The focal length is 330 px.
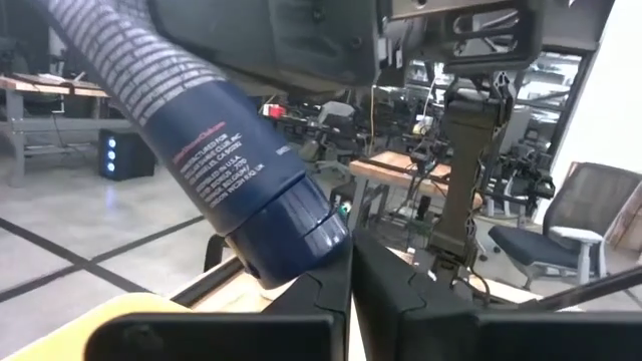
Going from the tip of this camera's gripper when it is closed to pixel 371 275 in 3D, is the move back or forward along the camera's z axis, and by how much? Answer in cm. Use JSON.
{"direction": "back", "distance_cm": 3.3}

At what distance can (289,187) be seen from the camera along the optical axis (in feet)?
0.303

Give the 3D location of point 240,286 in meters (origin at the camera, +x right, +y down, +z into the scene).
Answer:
(-0.145, 0.180, 0.569)

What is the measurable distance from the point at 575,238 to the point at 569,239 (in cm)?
24.4

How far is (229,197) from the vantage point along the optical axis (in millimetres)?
90

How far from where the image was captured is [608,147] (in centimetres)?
346.5

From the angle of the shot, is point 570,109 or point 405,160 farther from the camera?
point 570,109

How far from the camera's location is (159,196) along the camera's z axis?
3.095 m

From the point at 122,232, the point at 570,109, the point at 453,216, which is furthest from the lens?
the point at 570,109

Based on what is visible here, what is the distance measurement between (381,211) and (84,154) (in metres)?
3.195

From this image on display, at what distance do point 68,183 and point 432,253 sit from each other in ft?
11.151

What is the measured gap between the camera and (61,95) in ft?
9.470

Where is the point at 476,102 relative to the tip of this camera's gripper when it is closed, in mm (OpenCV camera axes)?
(214, -137, 360)

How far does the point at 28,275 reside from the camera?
168.2 centimetres

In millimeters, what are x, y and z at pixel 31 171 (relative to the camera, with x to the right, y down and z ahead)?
(-2706, -112, 2985)

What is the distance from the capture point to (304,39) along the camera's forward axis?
0.358 feet

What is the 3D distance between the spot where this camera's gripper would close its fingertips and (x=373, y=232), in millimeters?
2612

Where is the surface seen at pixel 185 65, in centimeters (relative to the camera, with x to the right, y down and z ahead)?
(-4.0, -3.4, 9.3)

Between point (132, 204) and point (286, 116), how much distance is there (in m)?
2.358

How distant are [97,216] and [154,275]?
3.255 ft

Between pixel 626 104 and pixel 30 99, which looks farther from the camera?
pixel 626 104

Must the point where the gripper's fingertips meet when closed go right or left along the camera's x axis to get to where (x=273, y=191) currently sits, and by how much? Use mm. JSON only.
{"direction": "left", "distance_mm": 24}

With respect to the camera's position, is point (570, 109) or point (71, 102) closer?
point (71, 102)

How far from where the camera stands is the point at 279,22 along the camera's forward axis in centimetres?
10.0

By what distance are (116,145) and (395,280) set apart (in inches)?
147.07

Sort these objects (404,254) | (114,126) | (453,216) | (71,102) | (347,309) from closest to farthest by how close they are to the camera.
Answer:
(347,309), (453,216), (404,254), (71,102), (114,126)

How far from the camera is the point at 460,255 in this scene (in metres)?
0.616
